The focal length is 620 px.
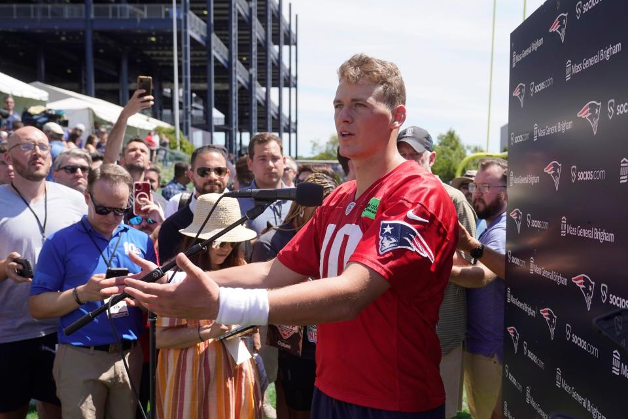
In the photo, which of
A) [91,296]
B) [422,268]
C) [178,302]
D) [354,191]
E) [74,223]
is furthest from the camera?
[74,223]

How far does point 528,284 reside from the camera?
2.92 m

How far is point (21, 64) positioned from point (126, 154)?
44085 mm

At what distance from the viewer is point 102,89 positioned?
4662cm

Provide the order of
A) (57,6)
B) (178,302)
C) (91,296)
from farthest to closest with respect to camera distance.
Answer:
1. (57,6)
2. (91,296)
3. (178,302)

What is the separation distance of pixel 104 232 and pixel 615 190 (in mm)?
3319

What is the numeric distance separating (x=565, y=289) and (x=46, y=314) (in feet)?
10.4

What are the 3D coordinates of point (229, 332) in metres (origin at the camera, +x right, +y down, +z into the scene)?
(-0.52, 0.75, 3.82)

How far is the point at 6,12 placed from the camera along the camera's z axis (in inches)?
1351

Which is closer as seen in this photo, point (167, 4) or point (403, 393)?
point (403, 393)

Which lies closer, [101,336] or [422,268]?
[422,268]

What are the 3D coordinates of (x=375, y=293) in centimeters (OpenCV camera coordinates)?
(23, 31, 227)

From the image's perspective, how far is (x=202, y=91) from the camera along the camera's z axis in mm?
60438

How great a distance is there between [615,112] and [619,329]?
2.25 ft

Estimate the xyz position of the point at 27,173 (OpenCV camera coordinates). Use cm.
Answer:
(-216, -27, 470)

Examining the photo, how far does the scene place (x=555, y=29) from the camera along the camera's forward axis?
261 cm

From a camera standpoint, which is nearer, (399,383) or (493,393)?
(399,383)

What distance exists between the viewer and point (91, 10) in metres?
33.9

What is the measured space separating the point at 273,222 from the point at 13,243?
218 centimetres

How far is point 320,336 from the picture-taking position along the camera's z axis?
9.31 feet

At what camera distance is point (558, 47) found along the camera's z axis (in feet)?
8.43

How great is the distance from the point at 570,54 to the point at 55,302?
3274mm

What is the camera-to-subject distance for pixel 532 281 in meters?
2.86
